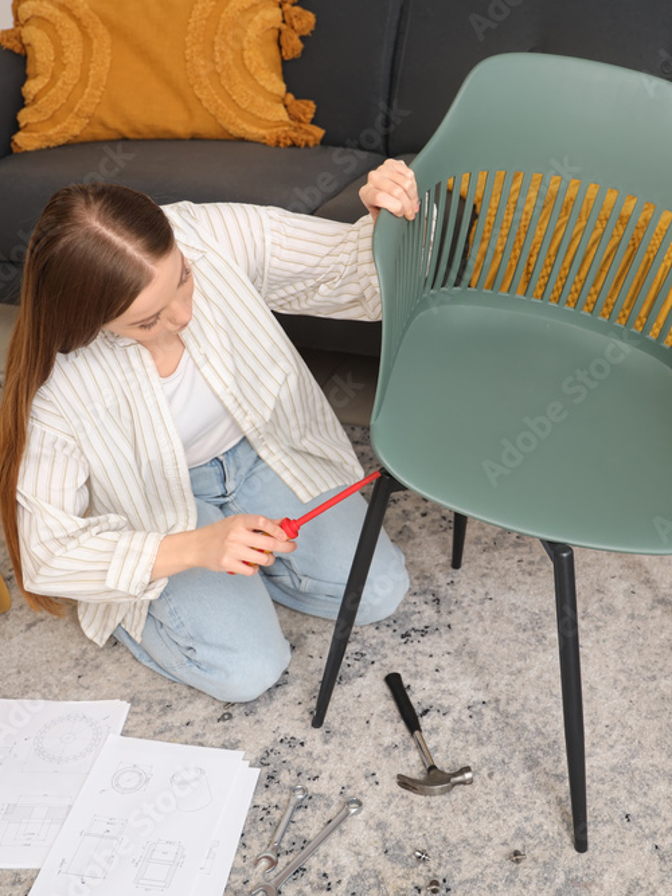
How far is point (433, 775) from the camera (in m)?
1.437
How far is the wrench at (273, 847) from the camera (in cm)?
139.3
